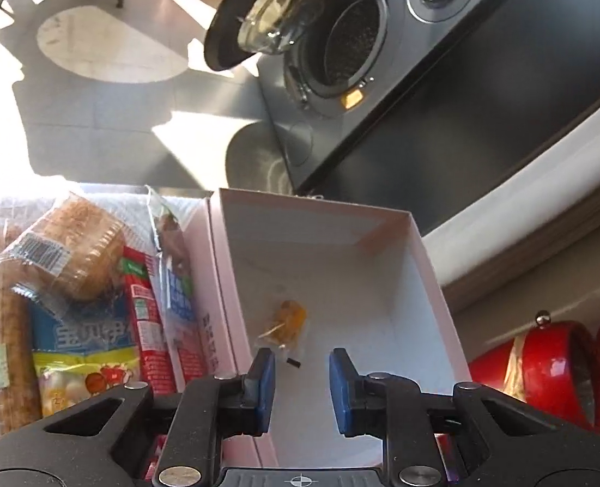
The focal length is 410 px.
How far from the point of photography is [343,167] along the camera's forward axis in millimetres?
1054

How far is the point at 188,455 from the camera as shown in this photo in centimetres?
6.5

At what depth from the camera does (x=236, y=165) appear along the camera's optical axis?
1.129 meters

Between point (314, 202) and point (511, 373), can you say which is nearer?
point (314, 202)

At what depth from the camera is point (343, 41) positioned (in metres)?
1.107

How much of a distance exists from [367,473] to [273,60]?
1401 millimetres

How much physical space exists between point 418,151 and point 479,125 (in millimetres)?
164

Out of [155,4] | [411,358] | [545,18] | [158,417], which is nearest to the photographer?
[158,417]

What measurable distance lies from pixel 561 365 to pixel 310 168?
810 millimetres

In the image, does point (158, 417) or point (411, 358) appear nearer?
point (158, 417)

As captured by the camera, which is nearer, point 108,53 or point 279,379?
point 279,379

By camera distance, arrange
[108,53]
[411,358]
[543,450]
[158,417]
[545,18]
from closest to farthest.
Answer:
1. [543,450]
2. [158,417]
3. [411,358]
4. [545,18]
5. [108,53]

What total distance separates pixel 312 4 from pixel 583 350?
1095mm

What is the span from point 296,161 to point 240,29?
0.424 metres

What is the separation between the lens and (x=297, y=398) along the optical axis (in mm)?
288

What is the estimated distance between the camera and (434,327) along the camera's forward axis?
13.24 inches

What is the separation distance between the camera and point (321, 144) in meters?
1.085

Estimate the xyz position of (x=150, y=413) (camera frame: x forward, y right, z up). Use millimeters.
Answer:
(86, -35, -40)

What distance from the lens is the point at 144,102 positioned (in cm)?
106.3

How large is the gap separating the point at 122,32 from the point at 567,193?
4.449ft

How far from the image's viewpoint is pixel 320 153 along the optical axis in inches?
42.69

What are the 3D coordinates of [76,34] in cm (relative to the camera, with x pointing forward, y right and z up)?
(104.5, -71.8, 68.3)

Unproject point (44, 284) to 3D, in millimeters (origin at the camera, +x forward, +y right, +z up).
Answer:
(191, -140, -21)
